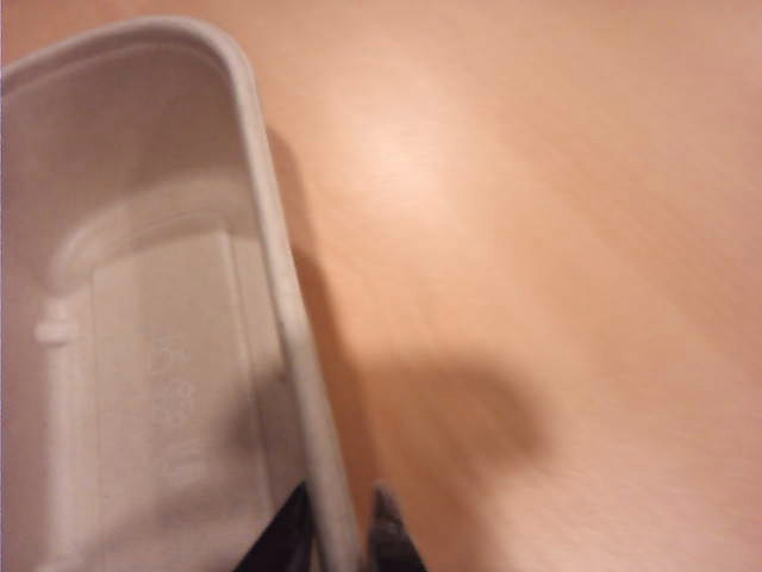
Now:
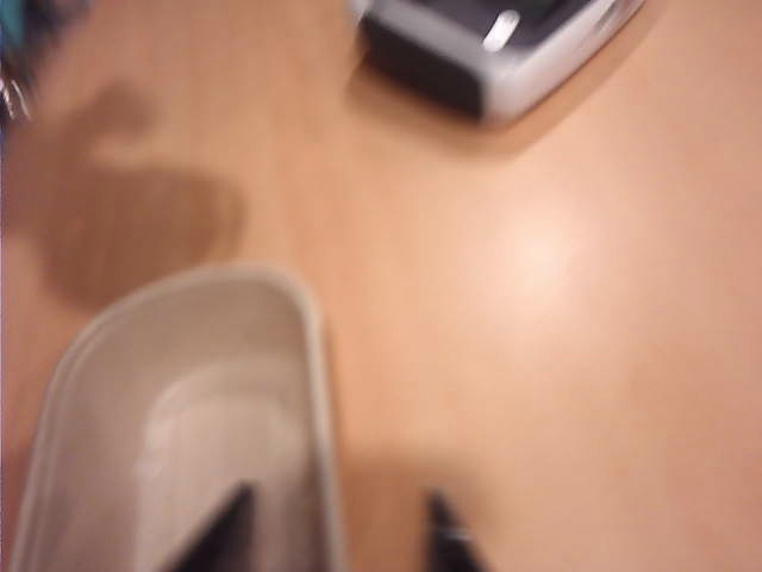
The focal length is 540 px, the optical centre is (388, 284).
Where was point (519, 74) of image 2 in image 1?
out of view
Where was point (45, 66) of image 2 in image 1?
out of view
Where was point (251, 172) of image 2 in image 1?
out of view
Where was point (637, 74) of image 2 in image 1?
out of view
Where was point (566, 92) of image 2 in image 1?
out of view
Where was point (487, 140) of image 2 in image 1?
out of view
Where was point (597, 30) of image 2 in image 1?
out of view
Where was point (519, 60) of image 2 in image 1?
out of view
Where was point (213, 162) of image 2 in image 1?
out of view
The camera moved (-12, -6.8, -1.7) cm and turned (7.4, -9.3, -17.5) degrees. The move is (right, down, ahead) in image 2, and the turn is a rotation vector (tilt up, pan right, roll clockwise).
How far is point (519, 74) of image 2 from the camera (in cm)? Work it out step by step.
Match in image 1: out of view, so can't triangulate
Depth by eye ≈ 29.7 cm
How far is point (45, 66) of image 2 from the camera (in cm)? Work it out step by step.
Match in image 1: out of view, so can't triangulate
Depth by eye ≈ 48.7 cm
